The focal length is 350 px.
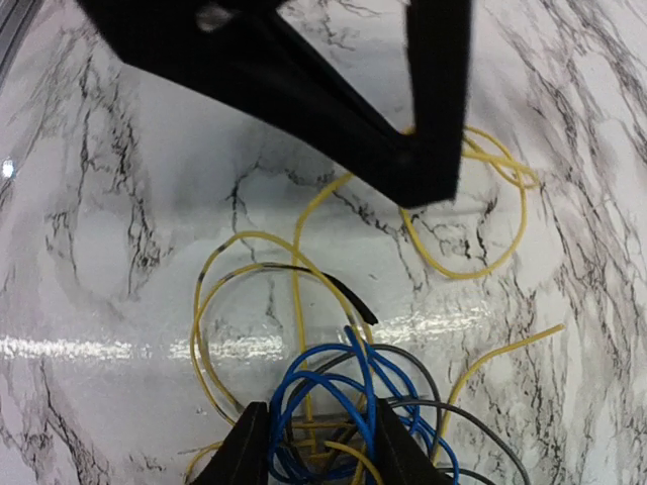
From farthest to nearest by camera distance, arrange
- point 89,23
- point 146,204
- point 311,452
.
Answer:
point 89,23 > point 146,204 > point 311,452

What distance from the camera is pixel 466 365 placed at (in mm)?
108

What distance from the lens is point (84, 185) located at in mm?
122

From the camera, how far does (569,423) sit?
0.332ft

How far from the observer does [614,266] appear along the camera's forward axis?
0.118 meters

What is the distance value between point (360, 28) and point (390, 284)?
0.119 meters

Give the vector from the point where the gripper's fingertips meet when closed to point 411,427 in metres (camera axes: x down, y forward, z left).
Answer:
(0.009, 0.005, -0.030)

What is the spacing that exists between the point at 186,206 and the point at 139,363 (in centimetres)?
5.9

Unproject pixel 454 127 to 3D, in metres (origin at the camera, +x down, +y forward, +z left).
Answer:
(-0.022, 0.063, -0.028)

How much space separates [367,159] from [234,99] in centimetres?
3.1

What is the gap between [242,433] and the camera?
74 millimetres

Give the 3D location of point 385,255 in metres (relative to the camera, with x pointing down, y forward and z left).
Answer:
(0.005, 0.117, -0.024)

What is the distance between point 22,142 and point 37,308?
0.086 metres

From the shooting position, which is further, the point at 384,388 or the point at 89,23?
the point at 89,23

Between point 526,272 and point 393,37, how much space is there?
0.119m

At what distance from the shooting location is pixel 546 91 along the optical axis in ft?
0.459

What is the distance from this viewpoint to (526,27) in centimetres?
15.3

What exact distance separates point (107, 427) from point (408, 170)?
5.11 inches

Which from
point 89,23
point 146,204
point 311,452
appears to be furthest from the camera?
point 89,23

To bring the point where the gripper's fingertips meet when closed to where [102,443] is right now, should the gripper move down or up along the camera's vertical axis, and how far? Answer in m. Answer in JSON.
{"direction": "down", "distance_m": 0.023}

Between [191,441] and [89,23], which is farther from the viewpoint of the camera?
[89,23]

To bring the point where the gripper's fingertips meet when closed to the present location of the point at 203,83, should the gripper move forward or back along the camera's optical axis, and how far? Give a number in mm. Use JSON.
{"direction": "back", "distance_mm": 37}

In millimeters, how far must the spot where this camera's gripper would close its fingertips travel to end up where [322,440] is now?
13

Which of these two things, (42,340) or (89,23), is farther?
(89,23)

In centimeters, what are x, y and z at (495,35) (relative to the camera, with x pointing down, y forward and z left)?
(-11.0, 14.8, -9.7)

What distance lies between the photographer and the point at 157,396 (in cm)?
10.3

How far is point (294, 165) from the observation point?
0.125 meters
